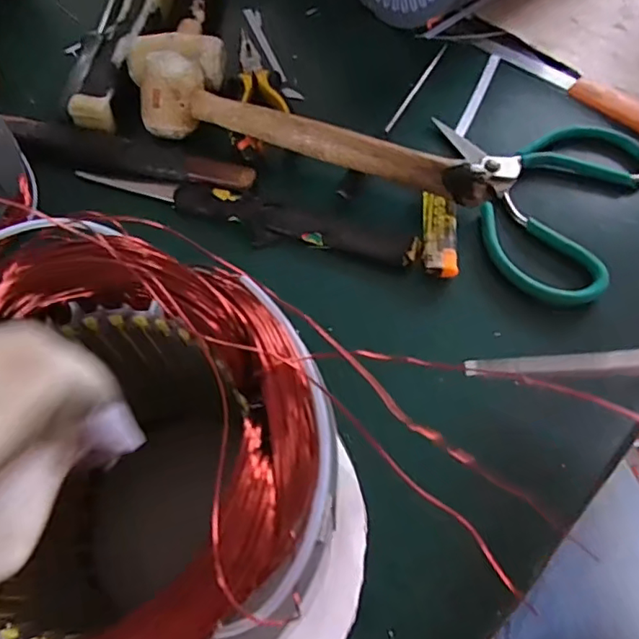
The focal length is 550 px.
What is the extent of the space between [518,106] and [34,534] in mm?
456

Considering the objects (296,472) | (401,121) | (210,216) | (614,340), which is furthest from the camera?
(401,121)

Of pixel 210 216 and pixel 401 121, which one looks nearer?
pixel 210 216

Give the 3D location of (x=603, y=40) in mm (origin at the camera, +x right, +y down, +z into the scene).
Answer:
(260, -255, 499)

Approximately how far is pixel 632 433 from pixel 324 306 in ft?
0.659

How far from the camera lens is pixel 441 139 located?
43.0 cm

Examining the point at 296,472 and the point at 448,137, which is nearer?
the point at 296,472

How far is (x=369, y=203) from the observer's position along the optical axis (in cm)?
40.0

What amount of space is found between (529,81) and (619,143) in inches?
3.85

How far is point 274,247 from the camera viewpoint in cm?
38.8

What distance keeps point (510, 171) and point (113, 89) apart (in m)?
0.316

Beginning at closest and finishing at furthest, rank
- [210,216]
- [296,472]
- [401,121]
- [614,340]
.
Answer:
[296,472] → [614,340] → [210,216] → [401,121]

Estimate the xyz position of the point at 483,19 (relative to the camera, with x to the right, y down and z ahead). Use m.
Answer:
(0.156, -0.285, 0.520)

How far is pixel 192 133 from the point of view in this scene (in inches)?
16.81

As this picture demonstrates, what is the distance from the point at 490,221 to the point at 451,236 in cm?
3.3

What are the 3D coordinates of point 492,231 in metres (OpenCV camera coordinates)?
(0.121, -0.061, 0.383)

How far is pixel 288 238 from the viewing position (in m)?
0.388

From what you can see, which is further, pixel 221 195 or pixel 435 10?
pixel 435 10

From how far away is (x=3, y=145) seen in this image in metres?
0.372

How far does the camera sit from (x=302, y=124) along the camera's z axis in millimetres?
394

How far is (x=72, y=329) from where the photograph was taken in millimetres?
203

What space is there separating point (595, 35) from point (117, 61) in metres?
0.427

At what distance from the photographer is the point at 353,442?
1.036ft
